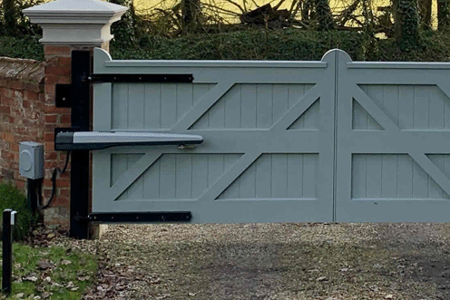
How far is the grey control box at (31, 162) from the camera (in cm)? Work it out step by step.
Endpoints: (31, 141), (31, 179)
Physical span ~ 32.7 cm
Span in the image = 179 - 141 = 38 px
Focal length ~ 1020 px
Depth = focal length * physical span / span in the image = 1020 * 32.7 / 38 = 877.7 cm
